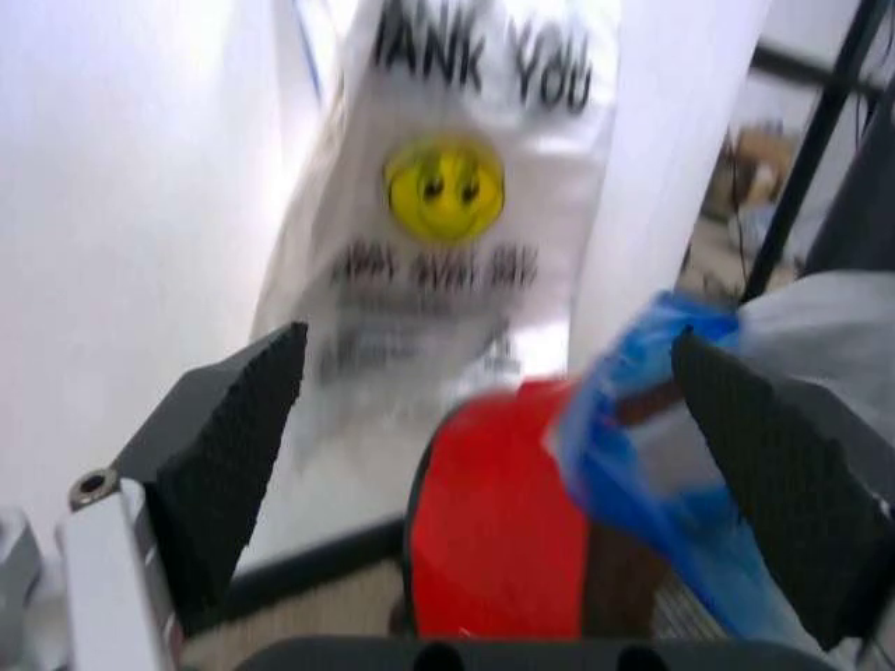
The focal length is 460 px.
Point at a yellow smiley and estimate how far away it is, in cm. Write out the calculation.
Location: (442, 181)
Endpoints: (387, 194), (503, 186)
Span in the image = √((503 − 387)² + (194 − 186)²) = 116 px
True span ≈ 10.4 cm
Distance from the camera = focal length × true span ÷ span in the image = 460 × 10.4 ÷ 116 = 41.2 cm
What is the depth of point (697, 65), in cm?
56.0
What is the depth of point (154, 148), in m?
0.30
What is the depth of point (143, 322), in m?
0.34
